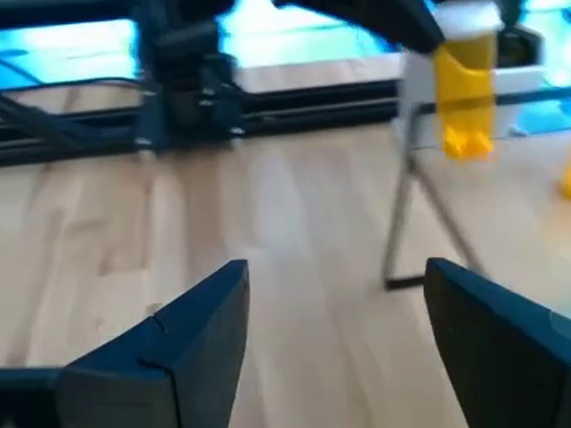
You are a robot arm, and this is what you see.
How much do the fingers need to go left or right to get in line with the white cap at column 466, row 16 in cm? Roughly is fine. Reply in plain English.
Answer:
The side offset from the fingertips to the white cap at column 466, row 16 works out to 5 cm to the right.
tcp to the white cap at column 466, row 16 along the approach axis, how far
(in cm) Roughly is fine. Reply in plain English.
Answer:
Projected onto the approach axis, the distance from the fingertips to the white cap at column 466, row 16 comes to 8 cm.
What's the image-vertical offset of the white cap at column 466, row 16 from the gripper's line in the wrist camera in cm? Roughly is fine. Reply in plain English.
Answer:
In the tool frame, the up-or-down offset from the tool line to the white cap at column 466, row 16 is 6 cm up.
